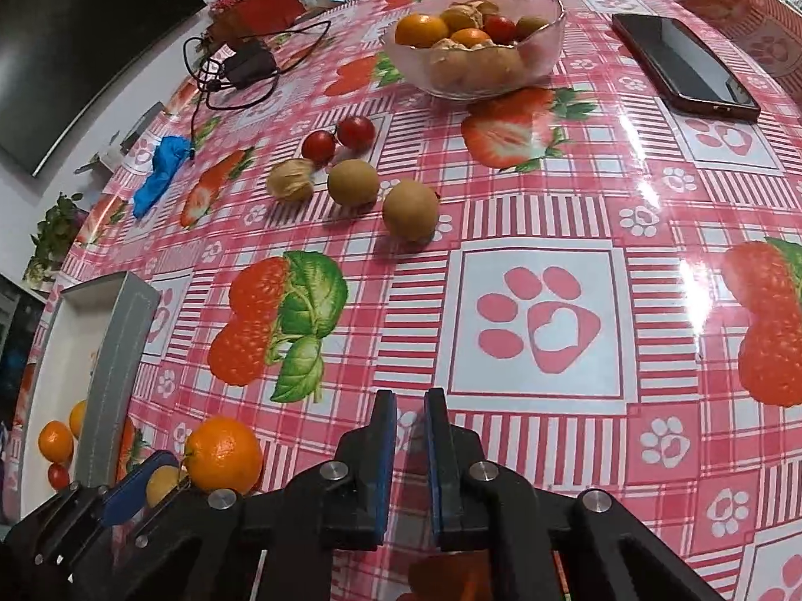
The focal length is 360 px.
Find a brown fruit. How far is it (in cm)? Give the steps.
Location: (409, 211)
Endpoints: (401, 237), (421, 183)
Apparent size = √((421 - 401)² + (237 - 183)²) = 58 px
Real size ≈ 2.5 cm
Depth = focal length · real size / apparent size = 360 · 2.5 / 58 = 15.5 cm
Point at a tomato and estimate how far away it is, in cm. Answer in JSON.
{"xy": [356, 130], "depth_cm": 20.2}
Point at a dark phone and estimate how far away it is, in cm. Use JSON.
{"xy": [684, 75], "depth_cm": 15.1}
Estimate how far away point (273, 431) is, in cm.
14.5
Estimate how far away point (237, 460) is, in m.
0.122
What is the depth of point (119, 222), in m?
0.340
